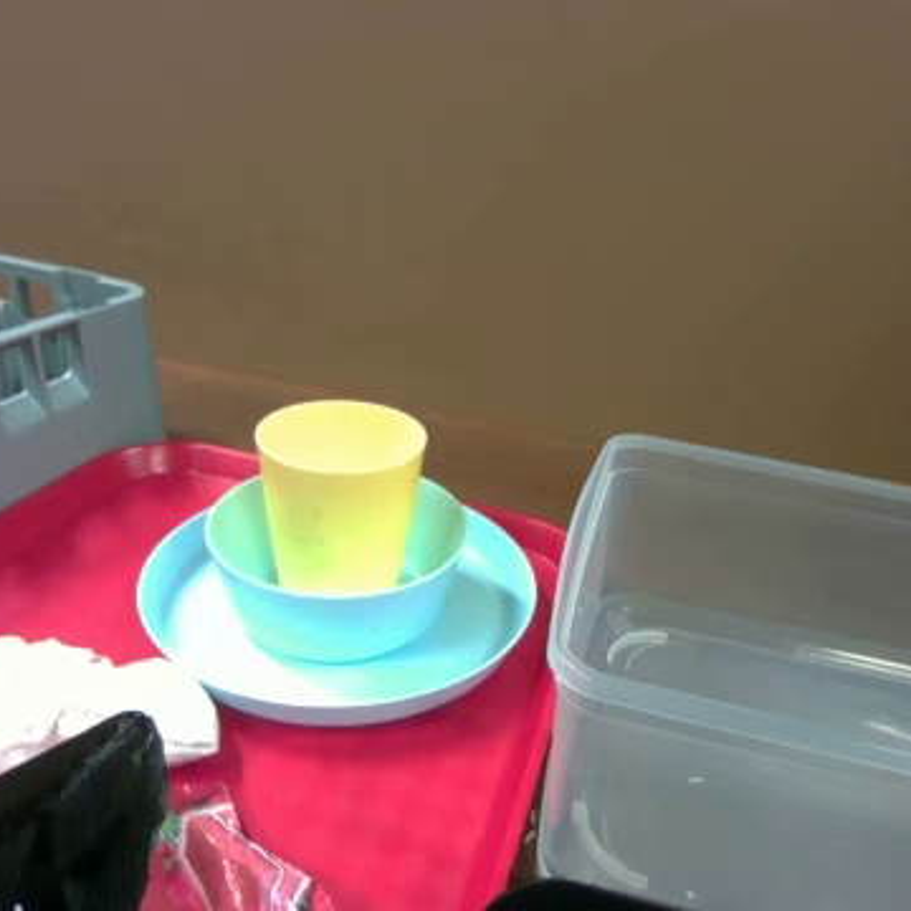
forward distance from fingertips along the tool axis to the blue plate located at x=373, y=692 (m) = 0.198
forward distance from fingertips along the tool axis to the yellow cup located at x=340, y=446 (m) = 0.266
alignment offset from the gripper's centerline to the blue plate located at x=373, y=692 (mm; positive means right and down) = [-79, 162]
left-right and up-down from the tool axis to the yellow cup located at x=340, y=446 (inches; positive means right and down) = [-4.0, 3.2]
